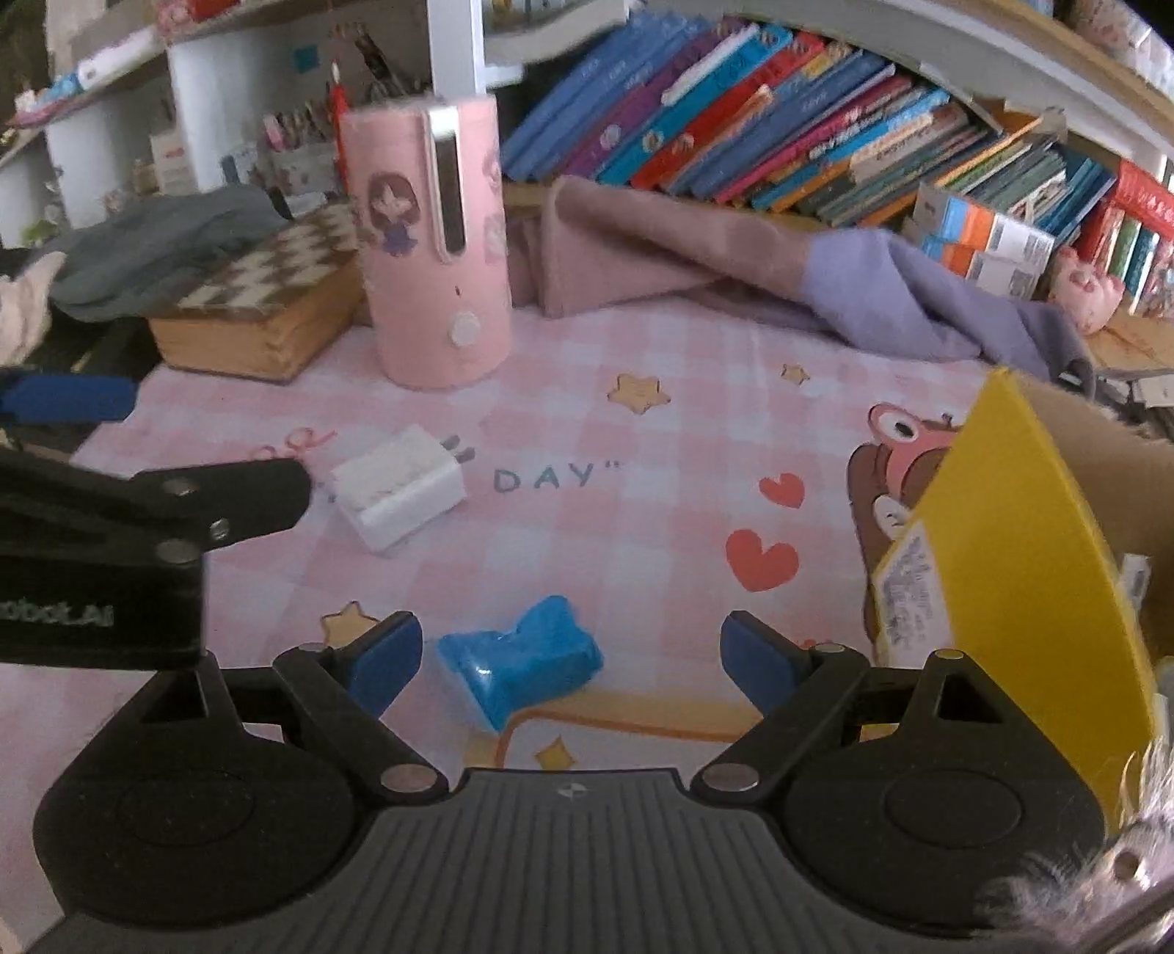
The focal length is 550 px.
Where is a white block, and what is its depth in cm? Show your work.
Pixel: (389, 492)
Opposite edges: (346, 517), (449, 453)
Size in the image = √((449 − 346)² + (517 − 453)²) = 121 px
True size ≈ 5.2 cm
Depth = focal length × true size ÷ size in the image = 550 × 5.2 ÷ 121 = 23.6 cm
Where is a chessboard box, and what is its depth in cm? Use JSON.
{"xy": [275, 306], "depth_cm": 30.0}
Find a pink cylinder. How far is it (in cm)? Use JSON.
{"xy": [422, 160], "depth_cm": 21.4}
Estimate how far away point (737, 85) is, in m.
0.368
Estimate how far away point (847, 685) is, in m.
0.076
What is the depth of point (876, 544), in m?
0.234
